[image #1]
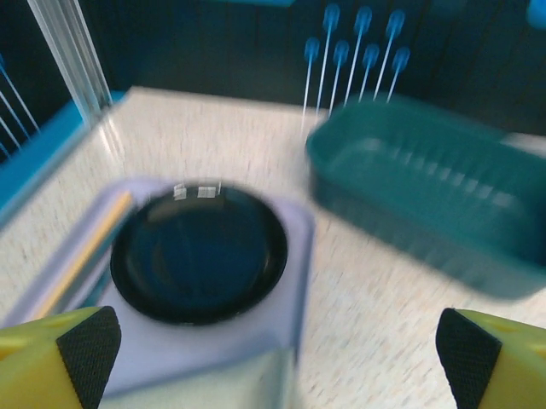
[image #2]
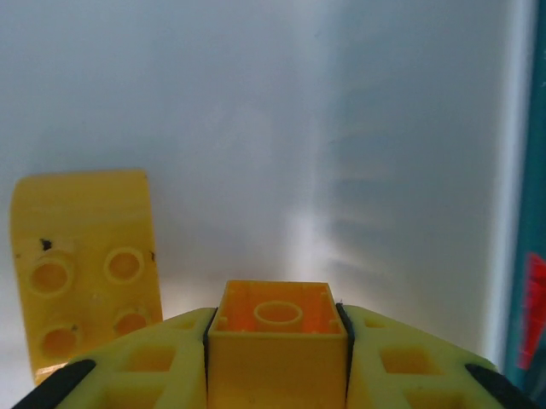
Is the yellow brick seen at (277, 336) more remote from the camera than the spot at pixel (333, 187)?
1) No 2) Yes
1
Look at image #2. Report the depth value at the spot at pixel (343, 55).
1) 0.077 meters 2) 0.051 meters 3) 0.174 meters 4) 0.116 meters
4
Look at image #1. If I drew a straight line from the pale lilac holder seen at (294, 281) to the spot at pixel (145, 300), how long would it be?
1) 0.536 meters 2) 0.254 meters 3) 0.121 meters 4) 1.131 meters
3
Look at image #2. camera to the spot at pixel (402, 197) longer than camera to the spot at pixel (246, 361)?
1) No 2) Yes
2
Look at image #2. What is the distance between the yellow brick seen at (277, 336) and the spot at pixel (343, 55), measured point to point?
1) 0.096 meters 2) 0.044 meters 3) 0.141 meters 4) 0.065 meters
1
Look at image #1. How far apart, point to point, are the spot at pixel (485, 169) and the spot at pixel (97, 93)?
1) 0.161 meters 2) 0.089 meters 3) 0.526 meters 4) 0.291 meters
3
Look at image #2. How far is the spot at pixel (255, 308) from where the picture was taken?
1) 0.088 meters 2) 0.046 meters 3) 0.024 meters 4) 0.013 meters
1
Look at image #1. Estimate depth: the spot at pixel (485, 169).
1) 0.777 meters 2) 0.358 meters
2
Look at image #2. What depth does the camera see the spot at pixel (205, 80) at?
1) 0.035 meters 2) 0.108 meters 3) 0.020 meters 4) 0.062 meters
2
